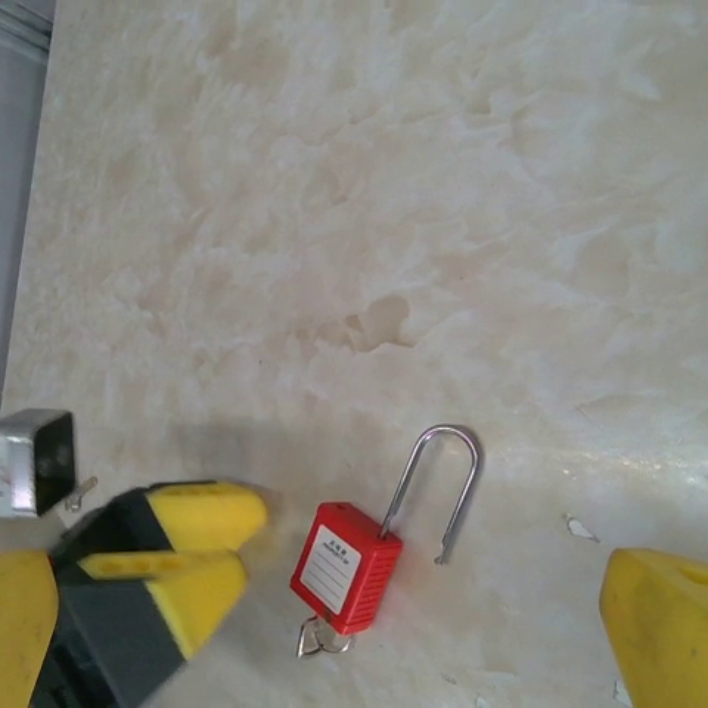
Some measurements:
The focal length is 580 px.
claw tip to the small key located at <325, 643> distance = 8.5 in
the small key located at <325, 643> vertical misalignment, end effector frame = 6.9 in down
